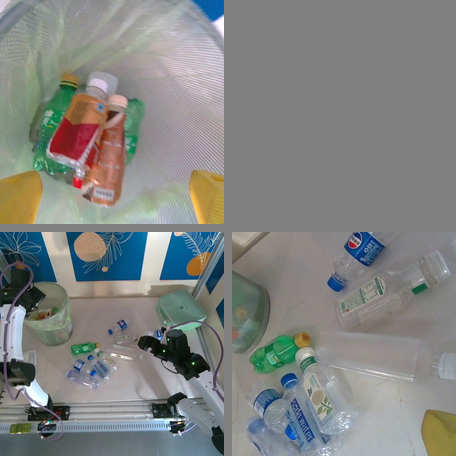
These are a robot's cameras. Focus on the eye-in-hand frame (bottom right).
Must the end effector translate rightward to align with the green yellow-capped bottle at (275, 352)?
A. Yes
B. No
B
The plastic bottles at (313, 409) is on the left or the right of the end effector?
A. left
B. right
A
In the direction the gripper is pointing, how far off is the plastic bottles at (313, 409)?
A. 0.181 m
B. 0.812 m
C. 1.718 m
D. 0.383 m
A
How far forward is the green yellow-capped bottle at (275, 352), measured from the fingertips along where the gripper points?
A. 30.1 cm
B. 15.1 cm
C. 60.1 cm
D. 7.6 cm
A
